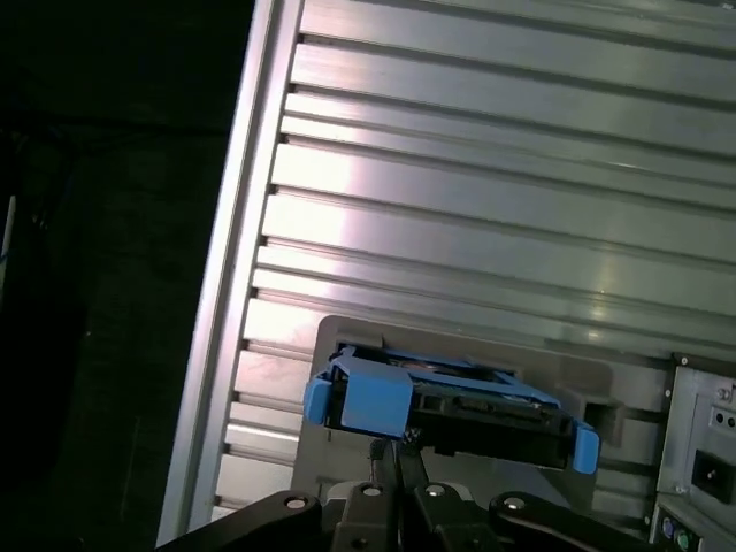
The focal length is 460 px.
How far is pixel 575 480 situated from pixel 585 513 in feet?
0.08

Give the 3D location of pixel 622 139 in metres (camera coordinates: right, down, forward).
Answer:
(0.192, -0.107, 0.339)

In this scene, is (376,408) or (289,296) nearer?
(376,408)

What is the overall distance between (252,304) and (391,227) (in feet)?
0.39

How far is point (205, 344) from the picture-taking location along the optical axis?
0.34 m

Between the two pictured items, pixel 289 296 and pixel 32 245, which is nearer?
pixel 289 296

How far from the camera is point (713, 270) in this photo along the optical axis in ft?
1.10

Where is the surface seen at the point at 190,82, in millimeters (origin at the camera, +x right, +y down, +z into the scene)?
(-450, -512, 1156)

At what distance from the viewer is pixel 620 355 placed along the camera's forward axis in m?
0.34

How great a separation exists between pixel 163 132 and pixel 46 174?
304 mm

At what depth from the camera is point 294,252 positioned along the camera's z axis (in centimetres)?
34.4

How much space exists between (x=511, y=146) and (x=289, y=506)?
30.8 cm

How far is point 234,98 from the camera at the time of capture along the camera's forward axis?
3.763 ft

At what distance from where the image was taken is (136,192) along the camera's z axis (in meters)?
1.14

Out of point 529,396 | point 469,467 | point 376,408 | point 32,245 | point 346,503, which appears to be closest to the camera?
point 346,503

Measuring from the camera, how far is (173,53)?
1.17 meters

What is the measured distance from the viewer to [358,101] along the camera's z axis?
346 millimetres

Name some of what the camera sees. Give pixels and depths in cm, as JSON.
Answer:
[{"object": "disk", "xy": [459, 411], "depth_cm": 18.5}]
